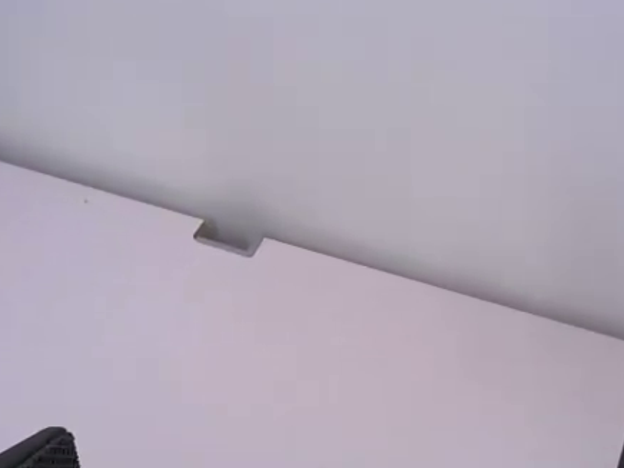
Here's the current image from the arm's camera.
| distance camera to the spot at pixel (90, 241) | 21.8 inches |
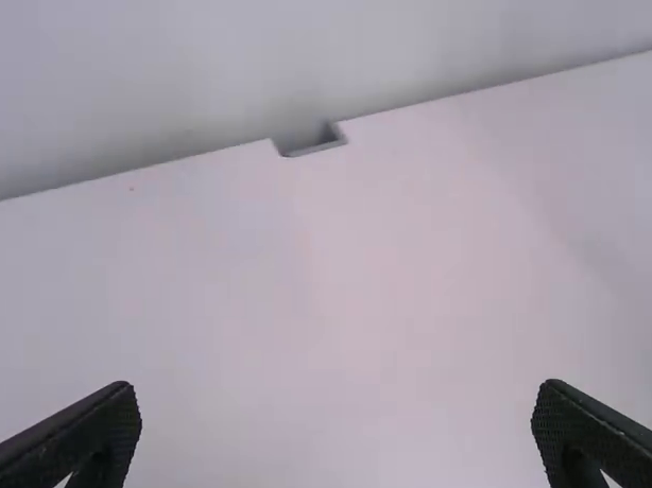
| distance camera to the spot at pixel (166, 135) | 14.2 inches |
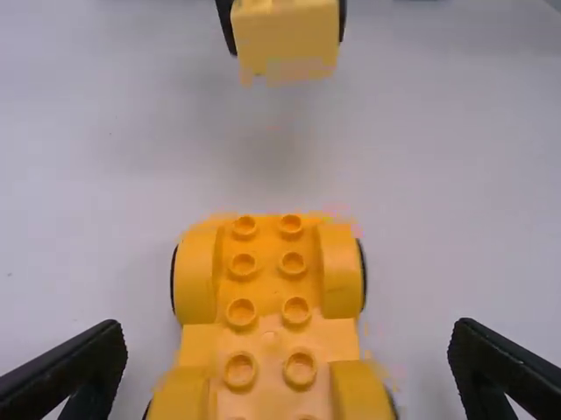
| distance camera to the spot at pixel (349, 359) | 3.6 inches |
